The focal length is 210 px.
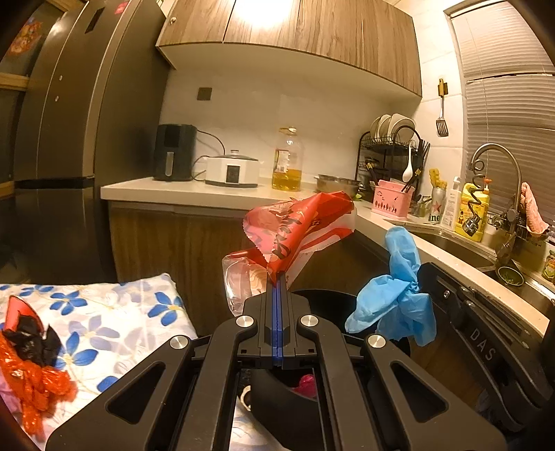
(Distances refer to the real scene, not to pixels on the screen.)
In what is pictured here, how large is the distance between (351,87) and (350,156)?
48.1cm

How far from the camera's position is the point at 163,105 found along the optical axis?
41.73 inches

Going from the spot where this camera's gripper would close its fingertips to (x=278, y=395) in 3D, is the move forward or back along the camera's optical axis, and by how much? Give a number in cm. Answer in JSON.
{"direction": "forward", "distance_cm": 4.2}

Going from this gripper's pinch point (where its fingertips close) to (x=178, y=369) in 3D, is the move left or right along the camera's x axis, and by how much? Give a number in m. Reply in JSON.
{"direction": "left", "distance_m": 0.031}

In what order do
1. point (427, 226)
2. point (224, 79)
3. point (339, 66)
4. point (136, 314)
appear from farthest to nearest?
point (224, 79)
point (339, 66)
point (427, 226)
point (136, 314)

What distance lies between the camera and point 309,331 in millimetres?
75

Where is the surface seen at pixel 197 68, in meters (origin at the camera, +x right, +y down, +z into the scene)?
(-0.500, -1.006, 1.021)

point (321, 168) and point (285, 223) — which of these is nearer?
point (285, 223)

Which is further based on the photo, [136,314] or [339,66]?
[339,66]

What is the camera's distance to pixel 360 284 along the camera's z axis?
65.0 cm

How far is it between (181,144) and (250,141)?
0.422 m

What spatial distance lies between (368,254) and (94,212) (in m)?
1.010

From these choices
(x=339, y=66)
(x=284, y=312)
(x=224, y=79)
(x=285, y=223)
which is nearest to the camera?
(x=284, y=312)

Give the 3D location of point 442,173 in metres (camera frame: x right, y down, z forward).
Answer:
(0.843, -0.273, 0.820)

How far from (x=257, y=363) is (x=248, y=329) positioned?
14 millimetres

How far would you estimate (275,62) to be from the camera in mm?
930

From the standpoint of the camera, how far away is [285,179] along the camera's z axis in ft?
3.557

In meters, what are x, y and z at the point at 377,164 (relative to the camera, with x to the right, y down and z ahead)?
(0.641, -0.397, 1.207)

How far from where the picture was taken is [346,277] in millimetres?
748

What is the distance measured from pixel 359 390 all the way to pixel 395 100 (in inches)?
62.92

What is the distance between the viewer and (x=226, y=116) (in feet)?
3.753

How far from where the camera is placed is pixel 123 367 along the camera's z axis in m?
0.192

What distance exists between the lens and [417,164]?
95.3 centimetres

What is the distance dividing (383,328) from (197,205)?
0.708 meters

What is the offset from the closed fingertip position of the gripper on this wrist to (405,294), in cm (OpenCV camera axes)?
(9.5, 1.5, 0.0)

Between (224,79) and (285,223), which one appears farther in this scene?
(224,79)

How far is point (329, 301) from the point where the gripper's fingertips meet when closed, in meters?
0.261
